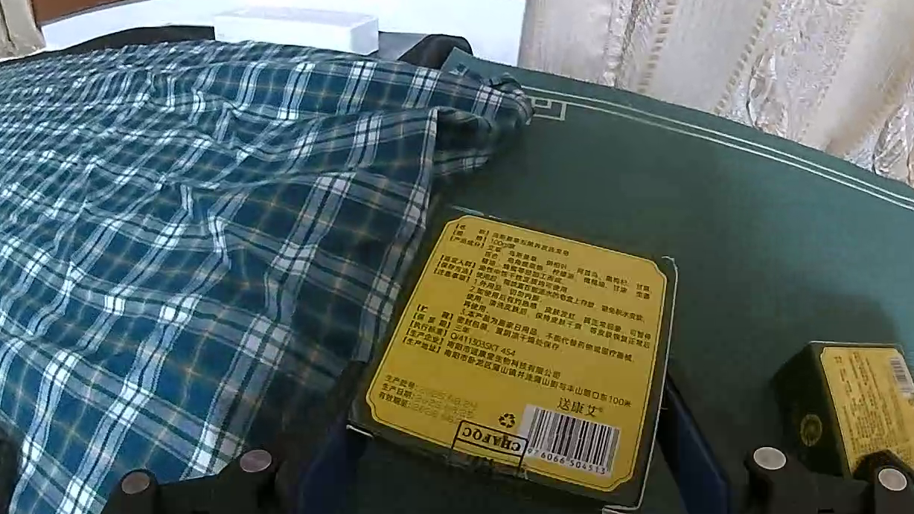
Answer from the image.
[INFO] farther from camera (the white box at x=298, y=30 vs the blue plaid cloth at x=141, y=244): the white box
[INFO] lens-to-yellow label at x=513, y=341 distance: 9.9 cm
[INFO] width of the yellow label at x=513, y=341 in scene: 6.1 cm
